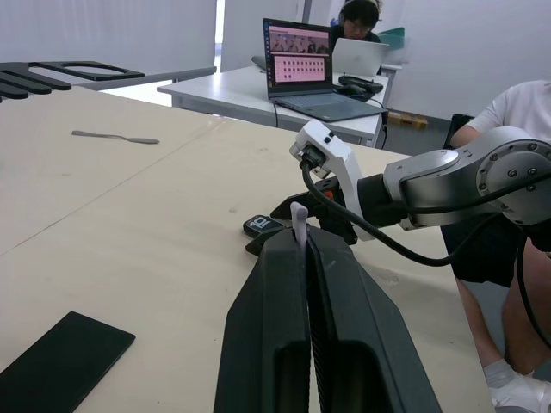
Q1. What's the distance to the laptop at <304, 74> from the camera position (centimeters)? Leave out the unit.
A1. 119.3

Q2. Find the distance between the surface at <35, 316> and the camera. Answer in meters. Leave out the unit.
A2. 0.242

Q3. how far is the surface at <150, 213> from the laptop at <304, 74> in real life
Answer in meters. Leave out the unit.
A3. 0.981

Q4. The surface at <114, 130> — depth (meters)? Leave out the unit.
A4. 0.570

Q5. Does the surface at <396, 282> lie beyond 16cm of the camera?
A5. yes

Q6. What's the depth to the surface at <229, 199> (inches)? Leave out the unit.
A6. 16.5

